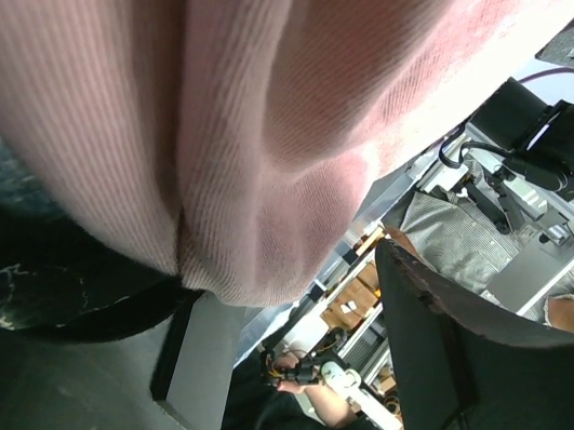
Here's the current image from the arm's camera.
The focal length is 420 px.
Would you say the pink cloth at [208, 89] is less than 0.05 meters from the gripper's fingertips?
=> No.
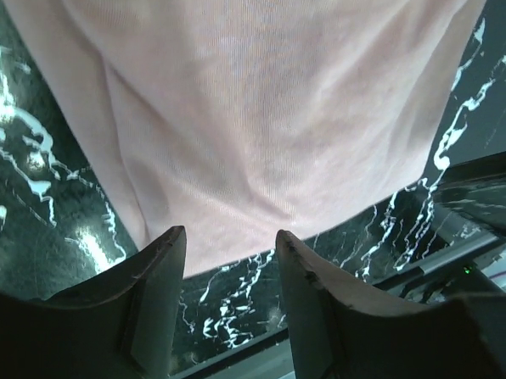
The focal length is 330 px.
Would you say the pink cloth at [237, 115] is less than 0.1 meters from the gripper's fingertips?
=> Yes.
